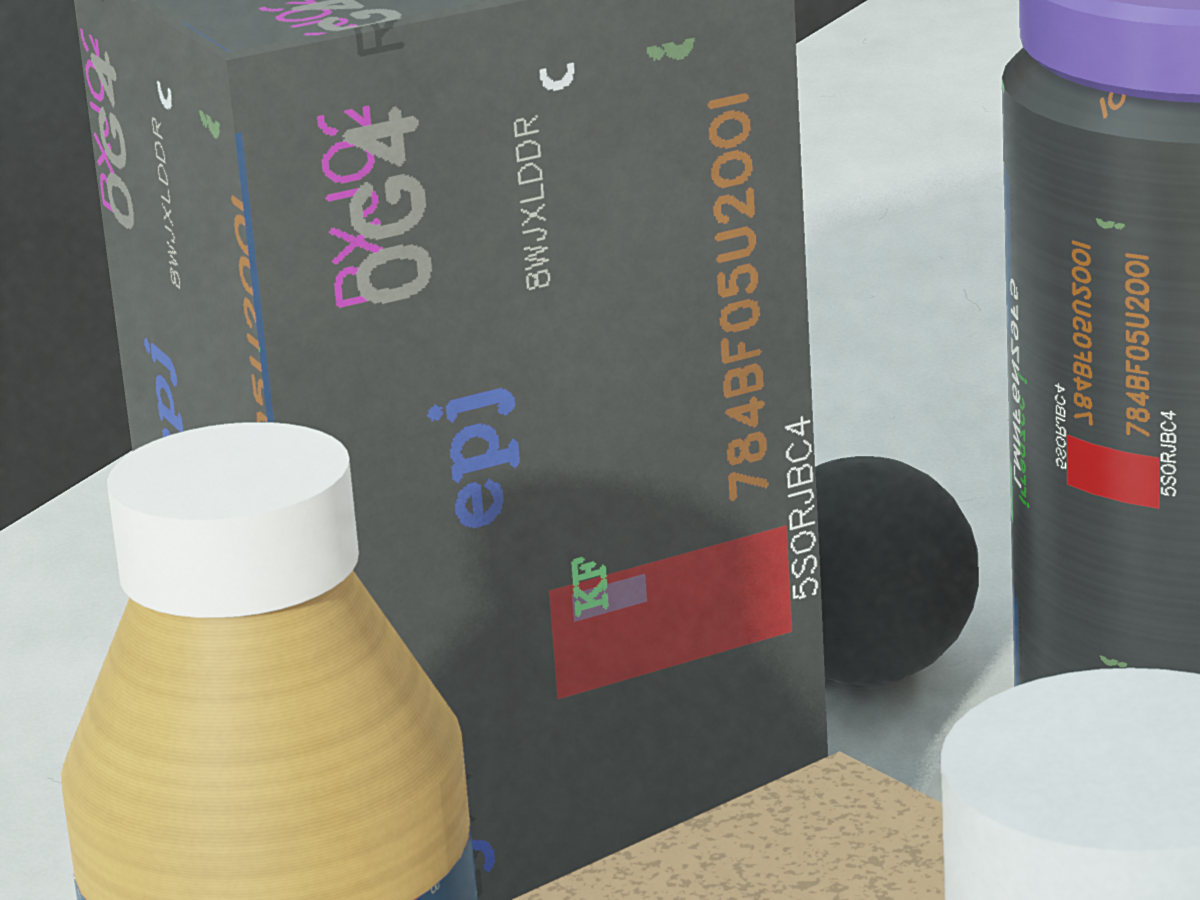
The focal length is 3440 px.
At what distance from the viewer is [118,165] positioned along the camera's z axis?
542 millimetres

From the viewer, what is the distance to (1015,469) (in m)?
0.59

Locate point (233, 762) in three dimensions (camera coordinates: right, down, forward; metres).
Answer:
(-0.045, 0.038, 0.419)

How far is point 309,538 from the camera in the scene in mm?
419

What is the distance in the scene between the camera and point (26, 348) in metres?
0.92

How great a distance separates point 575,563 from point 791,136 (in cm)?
7.4

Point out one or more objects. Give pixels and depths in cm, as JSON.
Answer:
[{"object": "ball", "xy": [890, 569], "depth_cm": 62.1}]

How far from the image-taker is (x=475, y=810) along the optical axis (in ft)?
1.78

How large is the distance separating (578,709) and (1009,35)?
1.718 ft

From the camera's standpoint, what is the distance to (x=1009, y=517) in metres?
0.71

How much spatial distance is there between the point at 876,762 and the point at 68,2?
0.39 meters

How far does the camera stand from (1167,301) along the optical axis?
548 mm

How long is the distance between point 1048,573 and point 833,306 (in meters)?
0.25

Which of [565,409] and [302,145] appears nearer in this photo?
[302,145]

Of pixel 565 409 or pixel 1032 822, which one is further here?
pixel 565 409

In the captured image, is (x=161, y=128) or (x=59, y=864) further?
(x=59, y=864)

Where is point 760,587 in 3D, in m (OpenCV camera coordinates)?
(0.026, 0.022, 0.555)

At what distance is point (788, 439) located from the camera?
54.8 centimetres
